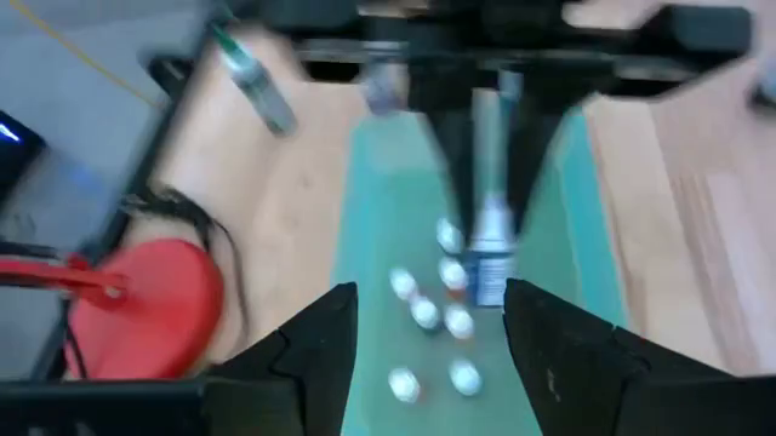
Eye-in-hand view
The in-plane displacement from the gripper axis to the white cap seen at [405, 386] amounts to 0.1 centimeters left and 13.6 centimeters down.
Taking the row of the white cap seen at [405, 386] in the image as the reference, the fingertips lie above it.
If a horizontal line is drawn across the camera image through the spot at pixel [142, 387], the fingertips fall above it.
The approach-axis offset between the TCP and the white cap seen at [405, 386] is 10.9 centimeters.
